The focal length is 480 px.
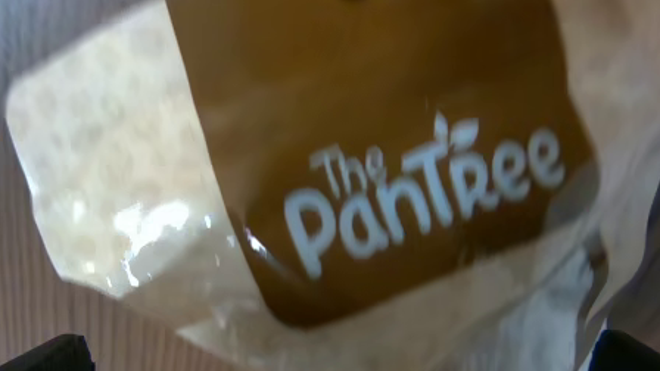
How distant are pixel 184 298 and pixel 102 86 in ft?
0.145

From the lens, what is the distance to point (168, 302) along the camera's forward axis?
0.292ft

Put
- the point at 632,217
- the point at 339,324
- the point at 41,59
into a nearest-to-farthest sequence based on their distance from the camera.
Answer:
the point at 339,324 → the point at 41,59 → the point at 632,217

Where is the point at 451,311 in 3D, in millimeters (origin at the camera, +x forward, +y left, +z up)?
(86, -22, -22)

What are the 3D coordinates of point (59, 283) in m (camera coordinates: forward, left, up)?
(0.140, 0.082, -0.030)

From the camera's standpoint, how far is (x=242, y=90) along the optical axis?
85mm

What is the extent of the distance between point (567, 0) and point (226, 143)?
0.229 feet

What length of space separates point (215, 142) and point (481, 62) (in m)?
0.051

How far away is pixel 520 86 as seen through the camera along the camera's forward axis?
0.091 m

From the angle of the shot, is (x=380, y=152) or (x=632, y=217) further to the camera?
(x=632, y=217)

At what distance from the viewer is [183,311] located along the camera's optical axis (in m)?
0.089

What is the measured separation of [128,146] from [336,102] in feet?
0.131

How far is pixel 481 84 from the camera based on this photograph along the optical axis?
0.293 ft

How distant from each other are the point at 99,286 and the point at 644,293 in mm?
154

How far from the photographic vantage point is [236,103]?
0.085m

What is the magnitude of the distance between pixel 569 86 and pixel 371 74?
3.8cm

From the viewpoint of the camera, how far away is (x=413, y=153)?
0.283ft

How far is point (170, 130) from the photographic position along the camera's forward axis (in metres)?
0.087

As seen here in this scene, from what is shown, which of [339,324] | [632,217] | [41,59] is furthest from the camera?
[632,217]

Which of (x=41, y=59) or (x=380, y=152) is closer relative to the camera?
(x=380, y=152)

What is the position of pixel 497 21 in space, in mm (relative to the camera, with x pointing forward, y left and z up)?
(91, -31, 31)

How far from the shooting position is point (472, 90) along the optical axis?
89mm
